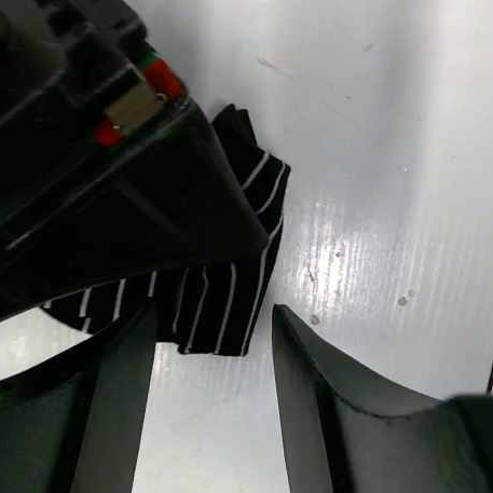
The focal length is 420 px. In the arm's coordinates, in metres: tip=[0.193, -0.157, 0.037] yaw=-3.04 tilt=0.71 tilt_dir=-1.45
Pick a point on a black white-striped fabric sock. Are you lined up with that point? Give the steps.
Black white-striped fabric sock: pixel (208, 304)
Spot straight below the gripper: (217, 296)
Error right in the image ≈ -0.003 m
Error up in the image ≈ -0.004 m
Image right, in the arm's axes = (cos(yaw), sin(yaw)) = (cos(-3.04), sin(-3.04)) = (-0.995, -0.101)
Image up, in the arm's axes = (-sin(yaw), cos(yaw)) = (0.101, -0.995)
Move = error right · image right + error up · image up = -0.003 · (-0.995, -0.101) + (-0.004) · (0.101, -0.995) = (0.003, 0.004) m
New position = tip + move = (0.193, -0.157) + (0.003, 0.004) = (0.196, -0.153) m
Distance to move = √(0.003² + 0.004²) = 0.005 m
Lined up (within 0.02 m)? 0.005 < 0.02, so yes
